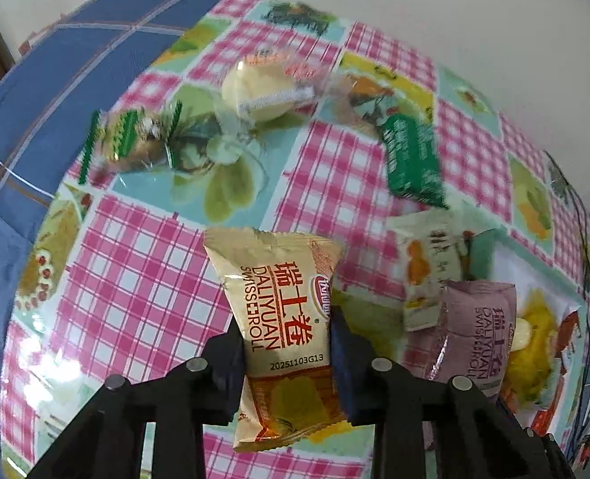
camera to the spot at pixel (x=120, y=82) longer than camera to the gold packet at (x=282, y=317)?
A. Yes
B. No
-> A
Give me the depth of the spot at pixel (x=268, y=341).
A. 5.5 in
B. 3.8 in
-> B
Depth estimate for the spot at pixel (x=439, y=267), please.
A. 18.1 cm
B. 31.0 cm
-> A
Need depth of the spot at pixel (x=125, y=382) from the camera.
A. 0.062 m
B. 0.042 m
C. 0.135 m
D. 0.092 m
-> A
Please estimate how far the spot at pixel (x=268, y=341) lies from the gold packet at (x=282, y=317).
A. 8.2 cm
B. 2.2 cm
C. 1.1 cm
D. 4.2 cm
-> C
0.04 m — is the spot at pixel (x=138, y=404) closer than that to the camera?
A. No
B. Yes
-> A
